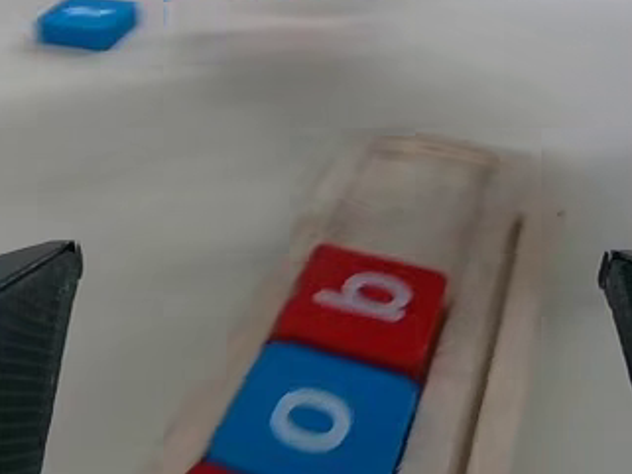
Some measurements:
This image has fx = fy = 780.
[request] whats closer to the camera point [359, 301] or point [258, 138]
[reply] Point [359, 301]
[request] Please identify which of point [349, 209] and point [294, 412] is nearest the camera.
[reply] Point [294, 412]
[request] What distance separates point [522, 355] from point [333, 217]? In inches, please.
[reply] ~2.3 inches
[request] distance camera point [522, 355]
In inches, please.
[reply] ~6.0 inches
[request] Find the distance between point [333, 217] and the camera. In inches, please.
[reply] ~7.5 inches
